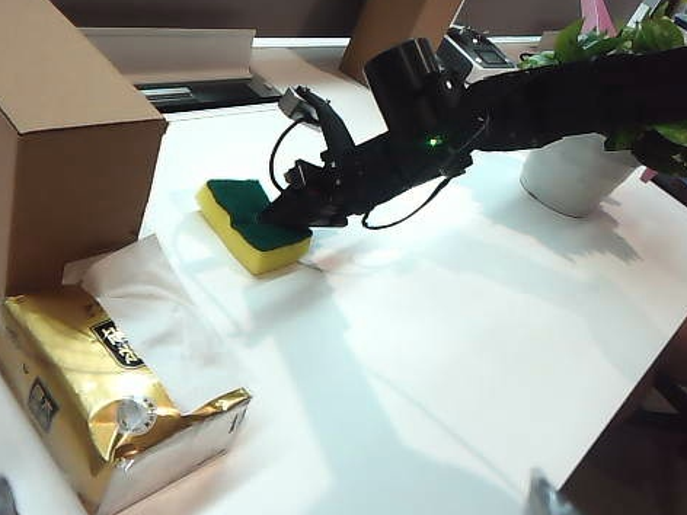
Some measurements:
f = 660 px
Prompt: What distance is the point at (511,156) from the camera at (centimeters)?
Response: 108.8 centimeters

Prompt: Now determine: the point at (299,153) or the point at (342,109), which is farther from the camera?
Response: The point at (342,109)

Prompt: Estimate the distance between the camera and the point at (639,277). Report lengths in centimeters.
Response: 91.4 centimeters

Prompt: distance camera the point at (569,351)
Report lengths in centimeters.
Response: 70.7 centimeters

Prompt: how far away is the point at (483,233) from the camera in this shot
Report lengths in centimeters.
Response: 83.8 centimeters

